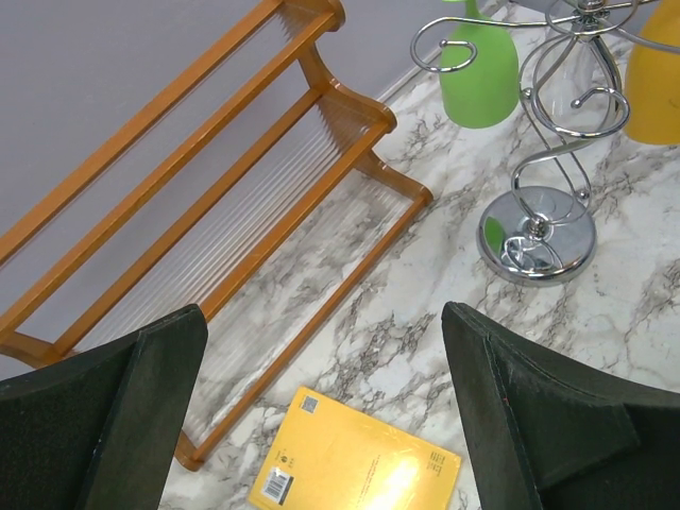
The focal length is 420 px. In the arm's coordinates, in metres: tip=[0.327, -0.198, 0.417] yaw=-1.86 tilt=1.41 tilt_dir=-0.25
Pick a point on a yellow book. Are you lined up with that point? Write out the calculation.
Yellow book: at (334, 459)
Where the gripper would land, going straight down: (427, 442)
Gap right in the picture ≈ -0.111 m
Gap up in the picture ≈ -0.013 m
Picture right, in the arm's axes = (cos(yaw), sin(yaw)) = (cos(-1.86), sin(-1.86)) = (-0.285, -0.958)
Picture up, in the arm's axes = (-sin(yaw), cos(yaw)) = (0.958, -0.285)
Move = gap right * picture right + gap up * picture up = -0.111 * (-0.285, -0.958) + (-0.013) * (0.958, -0.285) = (0.019, 0.110) m
New position = tip + move = (0.327, -0.198) + (0.019, 0.110) = (0.346, -0.088) m
Distance to move = sqrt(0.019^2 + 0.110^2) = 0.112 m
Lined up (within 0.02 m)? 0.112 >= 0.02, so no
